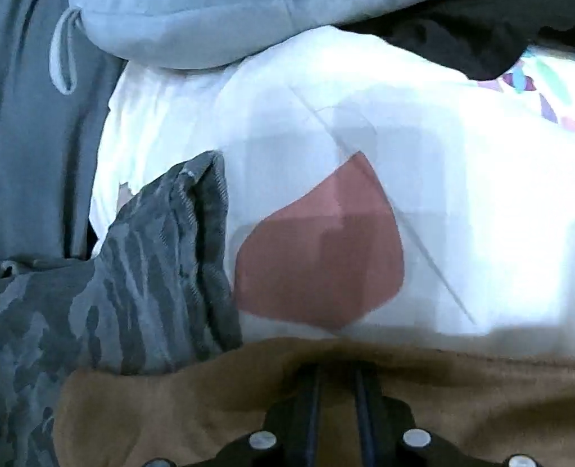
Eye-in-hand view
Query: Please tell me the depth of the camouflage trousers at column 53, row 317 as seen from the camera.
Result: 250 millimetres
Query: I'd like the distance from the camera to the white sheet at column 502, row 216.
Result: 107 millimetres
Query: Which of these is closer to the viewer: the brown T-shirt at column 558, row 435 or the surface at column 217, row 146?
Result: The brown T-shirt at column 558, row 435
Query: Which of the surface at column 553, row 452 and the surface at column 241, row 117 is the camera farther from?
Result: The surface at column 241, row 117
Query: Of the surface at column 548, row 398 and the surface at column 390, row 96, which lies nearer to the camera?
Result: The surface at column 548, row 398
